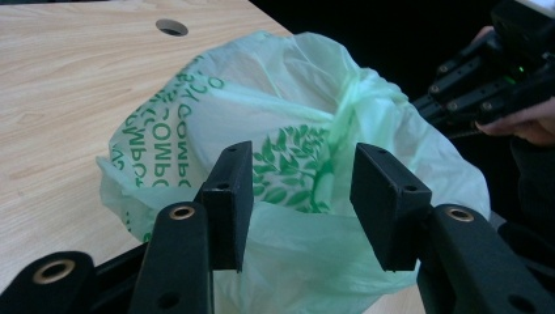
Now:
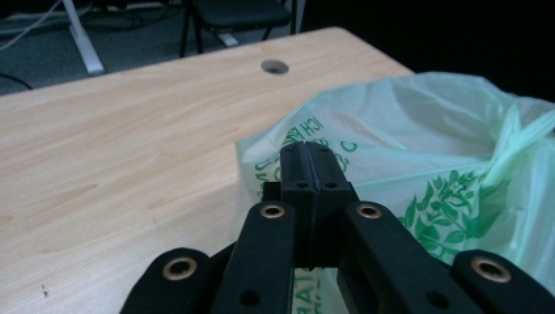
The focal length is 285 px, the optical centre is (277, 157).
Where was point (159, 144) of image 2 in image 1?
[21, 103]
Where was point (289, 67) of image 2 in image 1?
[189, 29]
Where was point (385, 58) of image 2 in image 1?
[285, 31]
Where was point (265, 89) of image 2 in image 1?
[161, 50]
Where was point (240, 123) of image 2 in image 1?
[132, 84]
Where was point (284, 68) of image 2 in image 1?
[183, 30]
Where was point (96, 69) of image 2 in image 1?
out of view
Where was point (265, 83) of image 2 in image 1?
[161, 43]
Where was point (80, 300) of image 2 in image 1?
out of view
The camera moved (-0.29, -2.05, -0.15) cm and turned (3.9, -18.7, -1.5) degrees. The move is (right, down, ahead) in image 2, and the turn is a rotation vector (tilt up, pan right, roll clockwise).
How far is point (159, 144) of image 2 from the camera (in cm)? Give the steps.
In image 1: (21, 103)
Lens distortion: small
Without the rotation = (21, 103) rotated by (-3.9, 18.7, 1.5) degrees = (157, 127)
Disparity in y = 127 − 144 = -17 px
Pixels from centre = 127 − 157 = -30 px
Depth = (focal length × move down − pixels from centre × move ahead) / disparity = (285 × (-2.05) − (-30) × (-0.15)) / (-17) = (-584.25 − 4.5) / (-17) = -588.75 / (-17) = 34.6 cm
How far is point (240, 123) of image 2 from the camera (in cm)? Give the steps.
In image 1: (132, 84)
Lens distortion: small
Without the rotation = (132, 84) rotated by (-3.9, 18.7, 1.5) degrees = (238, 108)
Disparity in y = 108 − 123 = -15 px
Pixels from centre = 108 − 157 = -49 px
Depth = (focal length × move down − pixels from centre × move ahead) / disparity = (285 × (-2.05) − (-49) × (-0.15)) / (-15) = (-584.25 − 7.35) / (-15) = -591.6 / (-15) = 39.4 cm
